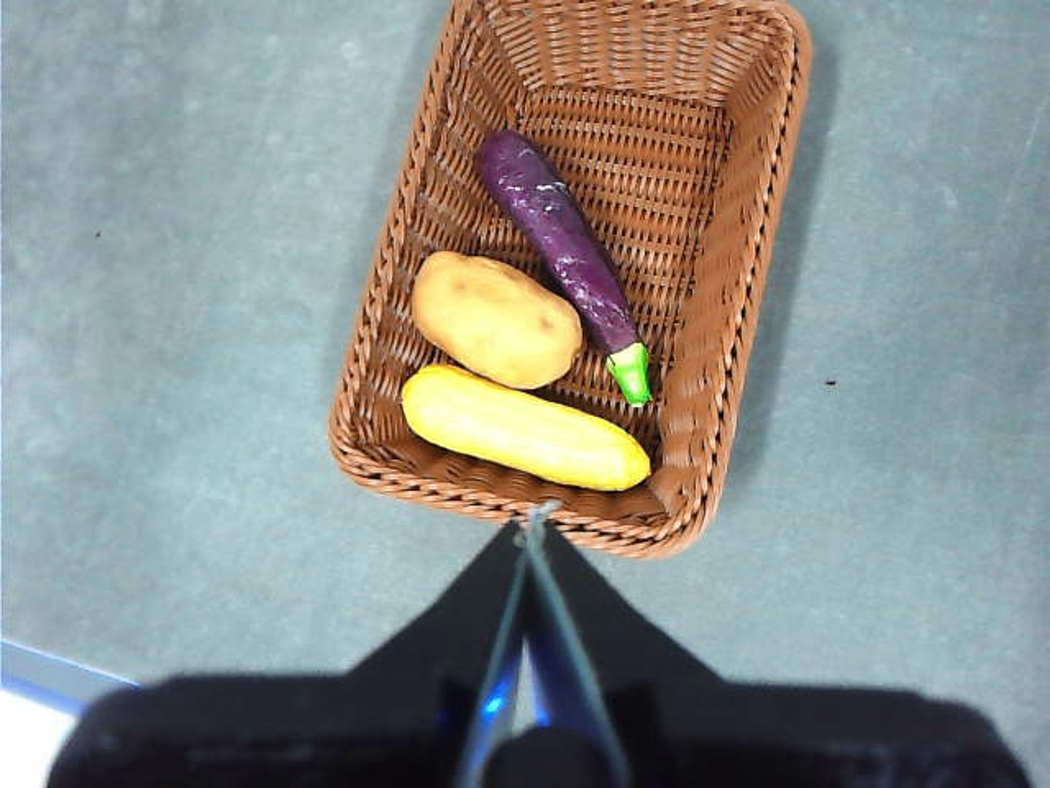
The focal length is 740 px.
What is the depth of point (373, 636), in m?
0.408
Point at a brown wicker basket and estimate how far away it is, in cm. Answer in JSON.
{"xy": [730, 314], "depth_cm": 35.3}
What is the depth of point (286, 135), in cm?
47.4
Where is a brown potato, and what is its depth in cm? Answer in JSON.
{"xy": [496, 320], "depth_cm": 35.8}
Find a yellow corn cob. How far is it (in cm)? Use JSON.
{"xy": [525, 427], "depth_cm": 36.5}
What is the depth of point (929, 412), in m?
0.390
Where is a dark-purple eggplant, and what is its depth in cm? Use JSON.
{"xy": [556, 230], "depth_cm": 38.1}
